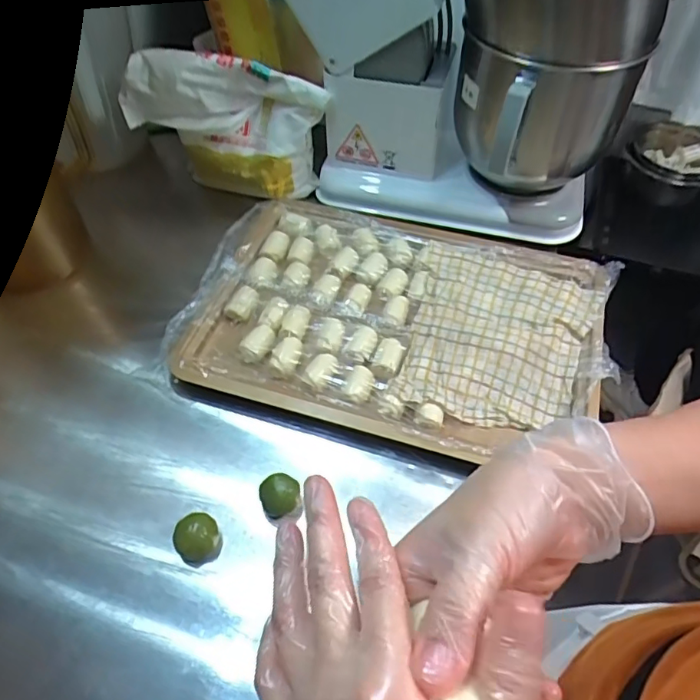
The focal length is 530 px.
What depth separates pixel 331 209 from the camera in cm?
81.7

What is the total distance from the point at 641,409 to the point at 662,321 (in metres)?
0.257

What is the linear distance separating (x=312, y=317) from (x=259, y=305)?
2.77 inches

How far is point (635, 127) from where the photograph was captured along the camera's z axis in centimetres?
153.5

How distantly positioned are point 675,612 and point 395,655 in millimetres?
266

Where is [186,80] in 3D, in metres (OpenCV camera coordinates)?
(-0.233, -0.386, 0.761)

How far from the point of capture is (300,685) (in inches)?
7.55

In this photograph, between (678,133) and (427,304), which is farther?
(678,133)

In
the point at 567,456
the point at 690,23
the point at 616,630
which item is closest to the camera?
the point at 567,456

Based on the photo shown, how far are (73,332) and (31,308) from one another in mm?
67

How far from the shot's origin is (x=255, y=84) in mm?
778

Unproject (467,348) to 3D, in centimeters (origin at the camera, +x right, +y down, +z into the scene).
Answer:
(13.7, -0.1, 62.1)

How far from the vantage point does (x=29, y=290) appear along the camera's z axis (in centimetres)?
77.0

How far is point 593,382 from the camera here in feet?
1.953

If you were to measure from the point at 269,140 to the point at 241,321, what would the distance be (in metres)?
0.295

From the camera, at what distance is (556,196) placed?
2.505 ft

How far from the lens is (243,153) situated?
2.673ft

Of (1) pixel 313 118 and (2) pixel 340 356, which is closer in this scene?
(2) pixel 340 356

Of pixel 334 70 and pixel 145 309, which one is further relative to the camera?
pixel 145 309

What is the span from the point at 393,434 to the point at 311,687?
0.376 m

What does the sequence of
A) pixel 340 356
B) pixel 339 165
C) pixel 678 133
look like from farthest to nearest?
pixel 678 133 → pixel 339 165 → pixel 340 356

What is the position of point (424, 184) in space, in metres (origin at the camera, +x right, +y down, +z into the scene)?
(0.114, -0.253, 0.814)

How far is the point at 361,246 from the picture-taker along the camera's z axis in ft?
2.482
